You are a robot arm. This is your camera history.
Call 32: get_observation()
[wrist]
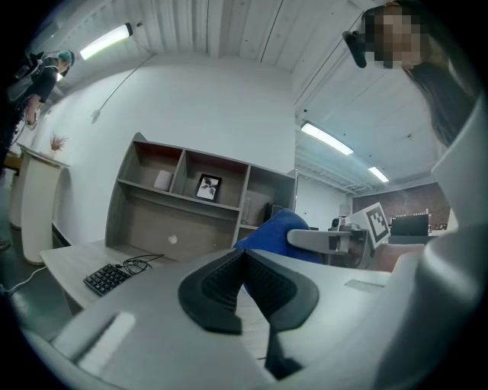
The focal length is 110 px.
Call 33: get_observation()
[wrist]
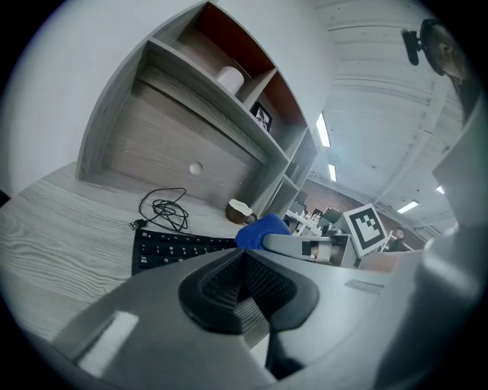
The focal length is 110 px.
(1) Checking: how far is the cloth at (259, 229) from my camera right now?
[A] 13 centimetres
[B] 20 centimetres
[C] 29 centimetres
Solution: [B] 20 centimetres
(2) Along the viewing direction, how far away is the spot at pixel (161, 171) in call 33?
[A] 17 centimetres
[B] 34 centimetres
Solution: [B] 34 centimetres
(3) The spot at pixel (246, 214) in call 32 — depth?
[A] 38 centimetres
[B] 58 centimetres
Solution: [B] 58 centimetres
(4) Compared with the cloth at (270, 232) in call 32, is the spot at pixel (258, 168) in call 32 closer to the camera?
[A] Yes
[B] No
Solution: [B] No
